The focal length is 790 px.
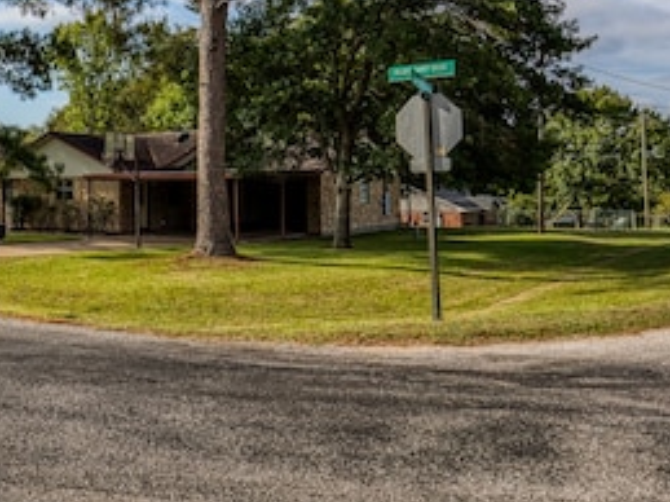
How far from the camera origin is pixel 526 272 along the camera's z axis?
17.4m

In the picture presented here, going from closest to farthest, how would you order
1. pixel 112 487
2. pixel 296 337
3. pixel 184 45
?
pixel 112 487 < pixel 296 337 < pixel 184 45

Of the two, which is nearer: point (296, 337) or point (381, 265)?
point (296, 337)

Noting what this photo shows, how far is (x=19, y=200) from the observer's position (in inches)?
1346

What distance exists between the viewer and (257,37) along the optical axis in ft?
75.0

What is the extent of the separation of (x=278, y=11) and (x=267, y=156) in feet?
16.1

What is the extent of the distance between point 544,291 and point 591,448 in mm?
9308

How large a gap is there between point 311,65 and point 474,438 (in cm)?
1922

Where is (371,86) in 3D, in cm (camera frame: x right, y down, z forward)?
(101, -489, 2398)

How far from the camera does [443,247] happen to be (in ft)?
82.8

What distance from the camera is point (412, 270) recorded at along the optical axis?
16.4 meters

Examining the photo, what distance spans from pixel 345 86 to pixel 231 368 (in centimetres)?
1753

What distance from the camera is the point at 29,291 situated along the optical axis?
45.1ft

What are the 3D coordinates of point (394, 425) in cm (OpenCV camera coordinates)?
(31, 104, 525)

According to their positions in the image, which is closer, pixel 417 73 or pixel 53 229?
pixel 417 73

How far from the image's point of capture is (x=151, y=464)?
428 centimetres

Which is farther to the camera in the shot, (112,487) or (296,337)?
(296,337)

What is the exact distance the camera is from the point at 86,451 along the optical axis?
4415 mm

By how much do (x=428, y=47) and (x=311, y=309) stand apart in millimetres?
9900

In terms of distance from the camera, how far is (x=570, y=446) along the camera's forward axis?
16.3 feet

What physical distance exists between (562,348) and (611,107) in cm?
4630

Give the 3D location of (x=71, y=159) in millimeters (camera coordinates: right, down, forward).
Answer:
(-11455, -3918, 33150)

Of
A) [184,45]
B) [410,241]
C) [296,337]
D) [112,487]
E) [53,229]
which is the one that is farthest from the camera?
[53,229]
